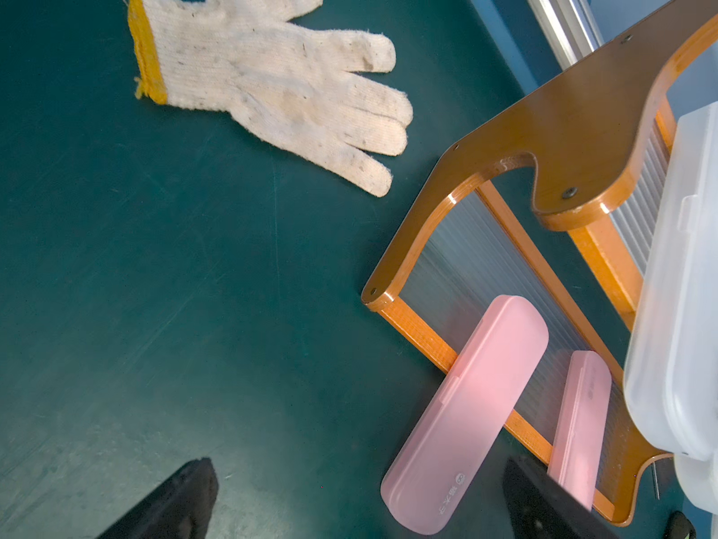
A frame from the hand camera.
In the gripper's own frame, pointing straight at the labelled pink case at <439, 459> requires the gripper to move down.
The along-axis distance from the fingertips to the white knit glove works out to 185 mm.
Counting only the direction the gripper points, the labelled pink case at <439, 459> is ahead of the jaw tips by 100 mm.
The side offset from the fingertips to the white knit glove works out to 93 mm to the left.
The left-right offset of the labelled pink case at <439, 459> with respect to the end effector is 64 mm to the right.
